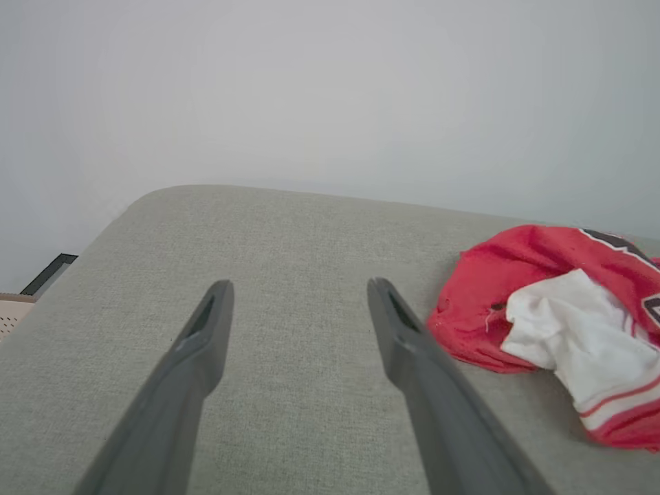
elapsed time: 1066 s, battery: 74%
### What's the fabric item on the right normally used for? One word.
Wearing

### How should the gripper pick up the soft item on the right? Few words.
Pinch a raised fold, lift slowly

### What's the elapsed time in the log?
1066 s

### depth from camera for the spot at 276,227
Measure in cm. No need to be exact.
39 centimeters.

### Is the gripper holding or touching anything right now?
No, the gripper is open with nothing between its fingers.

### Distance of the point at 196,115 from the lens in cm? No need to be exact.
55 centimeters.

